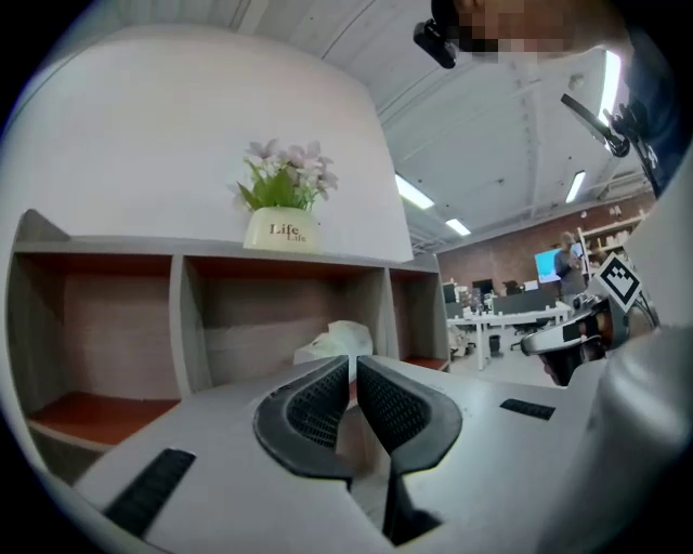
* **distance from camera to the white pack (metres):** 0.26
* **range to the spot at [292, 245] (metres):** 0.21
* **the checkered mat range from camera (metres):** not in this picture
